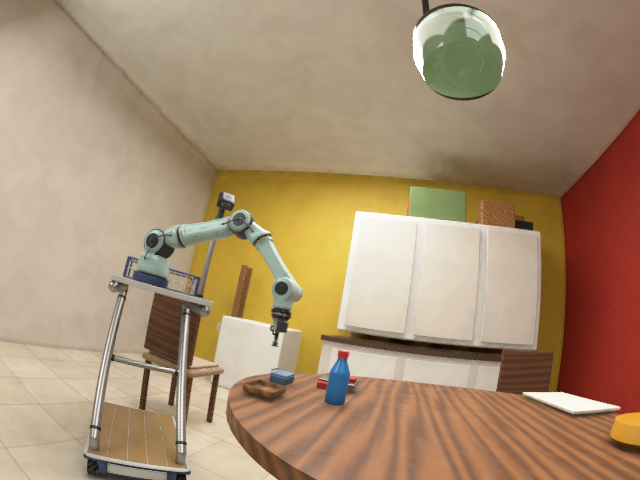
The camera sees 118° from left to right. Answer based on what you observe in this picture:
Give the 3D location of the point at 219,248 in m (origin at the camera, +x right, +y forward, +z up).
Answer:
(-1.557, 4.659, -0.132)

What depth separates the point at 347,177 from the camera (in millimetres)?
4533

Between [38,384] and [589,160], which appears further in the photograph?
[589,160]

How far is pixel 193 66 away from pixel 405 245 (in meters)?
2.873

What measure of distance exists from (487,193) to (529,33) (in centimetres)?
263.4

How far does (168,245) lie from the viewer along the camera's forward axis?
126.6 centimetres

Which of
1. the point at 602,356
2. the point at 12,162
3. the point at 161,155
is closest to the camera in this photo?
the point at 12,162

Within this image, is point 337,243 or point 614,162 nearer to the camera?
point 614,162

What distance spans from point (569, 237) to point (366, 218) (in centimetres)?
298.8

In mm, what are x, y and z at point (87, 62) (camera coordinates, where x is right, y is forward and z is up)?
(-2479, 2285, 1892)

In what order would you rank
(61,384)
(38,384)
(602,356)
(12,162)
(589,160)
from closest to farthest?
(38,384)
(61,384)
(12,162)
(602,356)
(589,160)

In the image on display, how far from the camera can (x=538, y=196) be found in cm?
376.9

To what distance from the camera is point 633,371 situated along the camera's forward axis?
5.257 ft

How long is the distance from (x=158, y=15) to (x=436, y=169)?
3725mm

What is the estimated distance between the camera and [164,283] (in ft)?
4.028

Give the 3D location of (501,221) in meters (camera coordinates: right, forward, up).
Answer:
(1.918, 2.909, 0.195)

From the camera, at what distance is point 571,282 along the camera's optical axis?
3.168 m

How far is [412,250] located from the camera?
9.677ft

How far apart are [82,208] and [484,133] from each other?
4.443 m

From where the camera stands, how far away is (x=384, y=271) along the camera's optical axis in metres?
2.951

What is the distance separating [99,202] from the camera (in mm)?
2878

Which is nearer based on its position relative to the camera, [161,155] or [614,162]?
[614,162]

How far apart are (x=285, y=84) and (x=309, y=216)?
2.019 metres
